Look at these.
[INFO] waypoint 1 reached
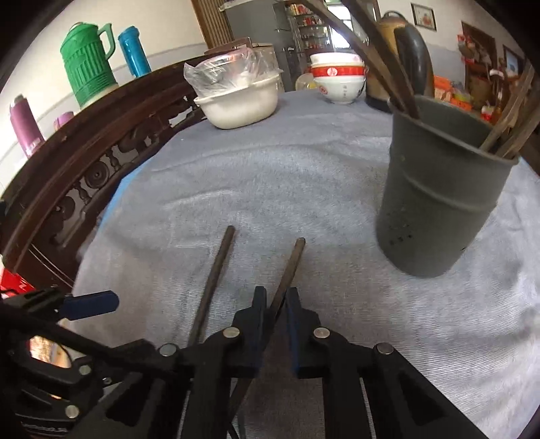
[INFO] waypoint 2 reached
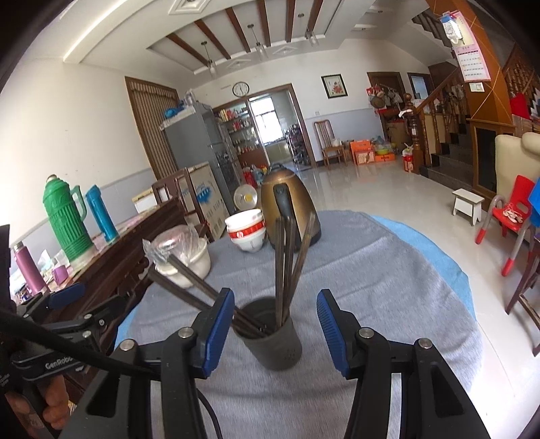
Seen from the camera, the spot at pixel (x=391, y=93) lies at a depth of one hundred thirty-seven inches.
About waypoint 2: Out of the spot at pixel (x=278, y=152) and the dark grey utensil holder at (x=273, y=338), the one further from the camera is the spot at pixel (x=278, y=152).
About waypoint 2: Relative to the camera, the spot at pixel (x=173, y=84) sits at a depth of one hundred thirteen inches.
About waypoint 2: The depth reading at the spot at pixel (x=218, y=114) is one hundred fifty-seven inches.
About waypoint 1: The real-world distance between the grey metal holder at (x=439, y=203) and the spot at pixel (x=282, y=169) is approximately seven inches.
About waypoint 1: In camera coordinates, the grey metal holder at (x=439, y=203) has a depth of three inches.
